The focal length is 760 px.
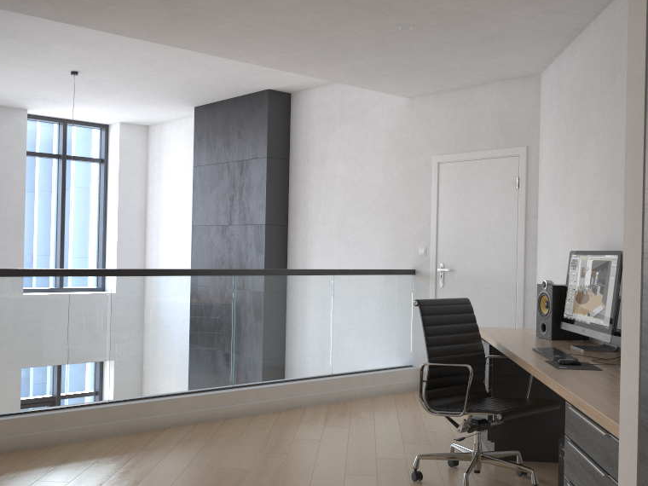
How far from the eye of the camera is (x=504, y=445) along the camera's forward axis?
4629 millimetres

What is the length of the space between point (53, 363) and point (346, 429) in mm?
2036

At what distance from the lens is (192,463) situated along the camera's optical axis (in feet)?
14.3

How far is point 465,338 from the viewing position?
4340mm

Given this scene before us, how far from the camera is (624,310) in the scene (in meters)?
2.24

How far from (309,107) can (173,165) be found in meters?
2.87

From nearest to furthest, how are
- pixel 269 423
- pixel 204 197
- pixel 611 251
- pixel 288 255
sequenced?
1. pixel 611 251
2. pixel 269 423
3. pixel 288 255
4. pixel 204 197

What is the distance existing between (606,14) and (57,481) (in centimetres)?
402

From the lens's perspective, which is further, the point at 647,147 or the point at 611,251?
the point at 611,251

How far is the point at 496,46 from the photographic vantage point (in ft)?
17.4

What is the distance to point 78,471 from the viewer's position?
4124mm

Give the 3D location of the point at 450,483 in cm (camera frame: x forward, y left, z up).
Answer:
(412, -69, -131)

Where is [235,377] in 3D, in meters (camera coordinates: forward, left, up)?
(5.70, 0.67, -1.02)

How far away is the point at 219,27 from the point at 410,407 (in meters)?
3.29

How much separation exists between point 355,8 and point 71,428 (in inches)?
123

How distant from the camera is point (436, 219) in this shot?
22.4 feet

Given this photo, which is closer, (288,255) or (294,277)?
(294,277)

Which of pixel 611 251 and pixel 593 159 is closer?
pixel 611 251

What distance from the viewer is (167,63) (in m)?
7.15

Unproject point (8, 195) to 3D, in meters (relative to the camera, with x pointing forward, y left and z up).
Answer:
(9.52, 4.03, 0.60)

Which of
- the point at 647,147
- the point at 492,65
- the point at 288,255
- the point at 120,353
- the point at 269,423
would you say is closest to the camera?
the point at 647,147

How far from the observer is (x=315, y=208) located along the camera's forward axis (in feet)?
26.5

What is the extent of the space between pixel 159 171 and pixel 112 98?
72.9 inches
